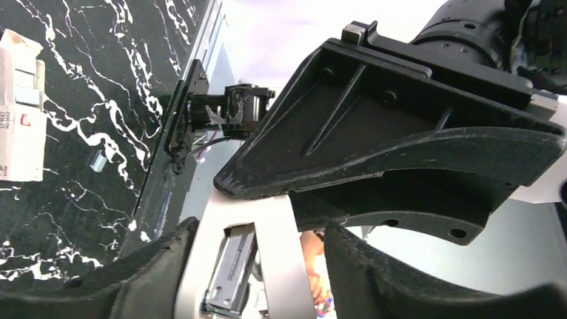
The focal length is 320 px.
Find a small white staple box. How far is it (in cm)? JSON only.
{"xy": [19, 115], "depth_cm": 23.1}
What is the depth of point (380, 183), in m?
0.159
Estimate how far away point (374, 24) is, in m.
0.146
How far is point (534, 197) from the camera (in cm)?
15.3
